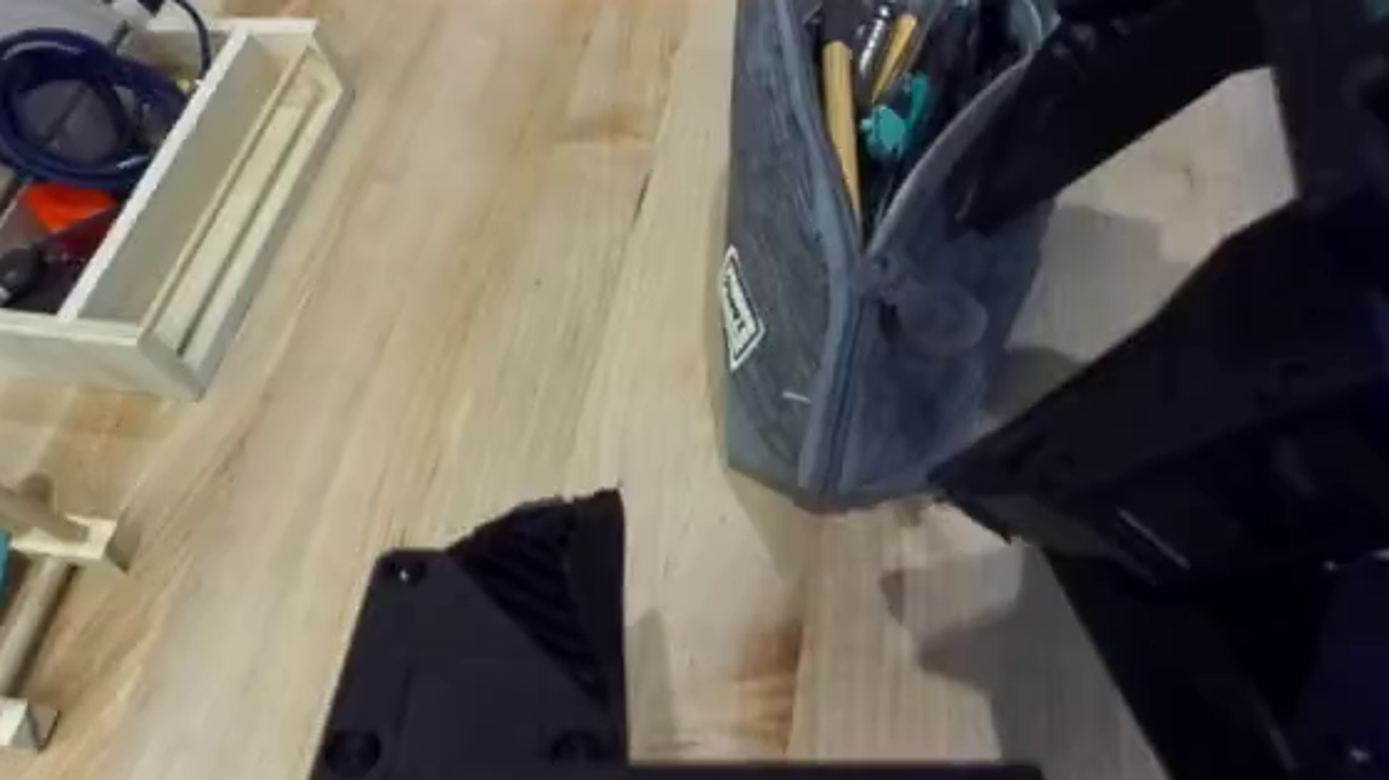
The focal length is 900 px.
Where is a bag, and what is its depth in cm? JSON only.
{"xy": [863, 324], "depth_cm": 24.6}
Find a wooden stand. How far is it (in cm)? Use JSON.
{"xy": [68, 540], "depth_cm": 33.3}
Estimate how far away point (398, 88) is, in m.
0.450
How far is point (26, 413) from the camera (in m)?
0.391
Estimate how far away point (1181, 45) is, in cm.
21.2
